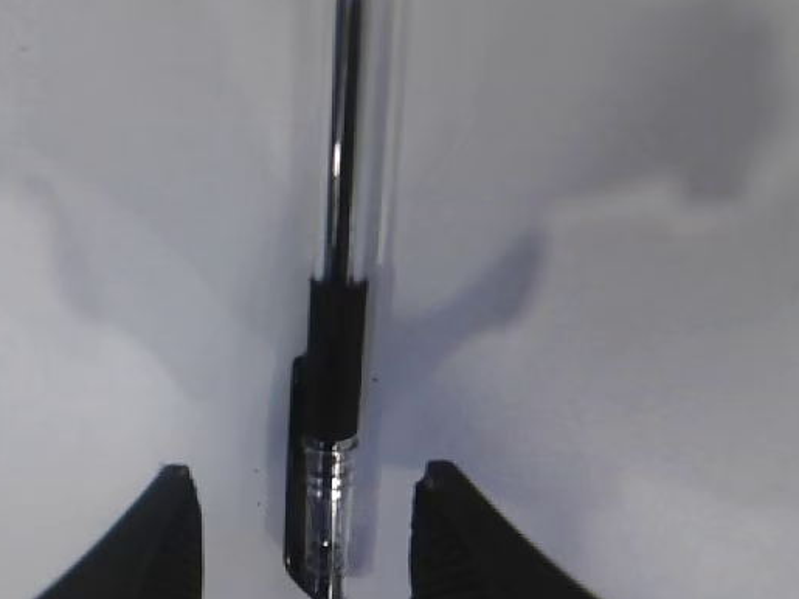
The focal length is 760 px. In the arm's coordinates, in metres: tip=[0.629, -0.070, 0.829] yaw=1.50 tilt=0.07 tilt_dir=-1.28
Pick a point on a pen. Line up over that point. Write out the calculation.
Pen: at (335, 373)
Where the gripper would land: (309, 414)
Error right in the image ≈ 0.004 m
Error up in the image ≈ 0.008 m
Image right, in the arm's axes = (cos(yaw), sin(yaw)) = (cos(1.50), sin(1.50)) = (0.071, 0.997)
Image up, in the arm's axes = (-sin(yaw), cos(yaw)) = (-0.997, 0.071)
Move = error right · image right + error up · image up = 0.004 · (0.071, 0.997) + 0.008 · (-0.997, 0.071) = (-0.008, 0.005) m
Target = tip + move = (0.629, -0.070) + (-0.008, 0.005) = (0.621, -0.065) m
Distance to move = √((-0.008)² + 0.005²) = 0.009 m
Lined up before moving (within 0.02 m)? 0.009 < 0.02, so yes
